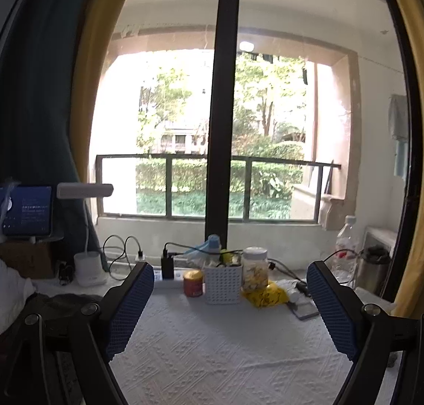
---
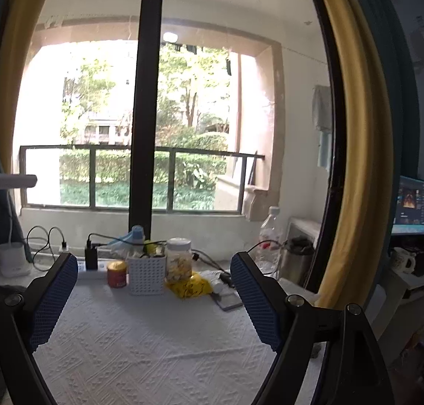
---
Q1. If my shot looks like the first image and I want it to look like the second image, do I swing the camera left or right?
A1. right

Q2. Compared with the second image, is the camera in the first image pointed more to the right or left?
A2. left

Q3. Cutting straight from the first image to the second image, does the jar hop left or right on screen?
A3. left

